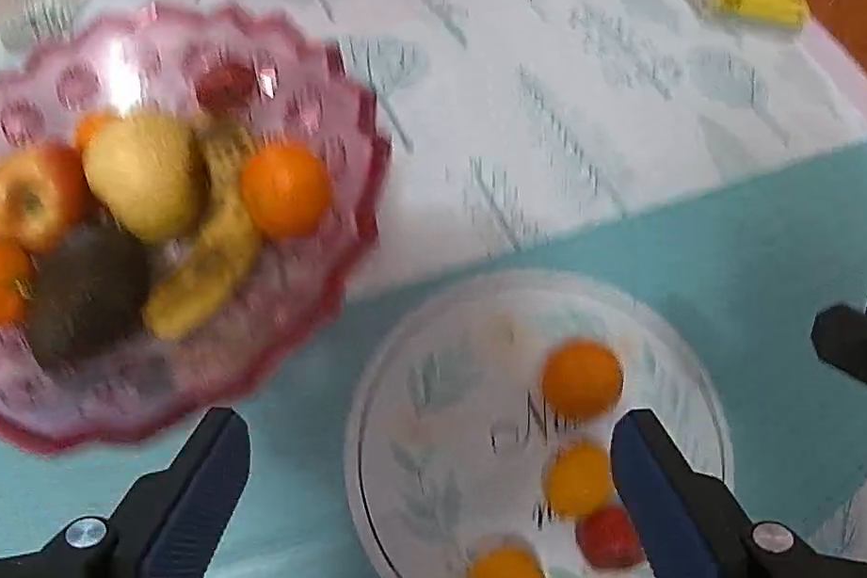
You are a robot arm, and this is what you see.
If the pink bowl seen at <125, 395> were slid to the orange seen at <287, 187>, which way would it move in the image, down or up?
1: down
2: up
=> 2
The orange seen at <287, 187> is the destination. Which way should the pink bowl seen at <125, 395> be pushed: left or right?
1: left
2: right
=> 2
Is the orange seen at <287, 187> more than 2 cm wide from edge to edge?
1: No
2: Yes
=> 2
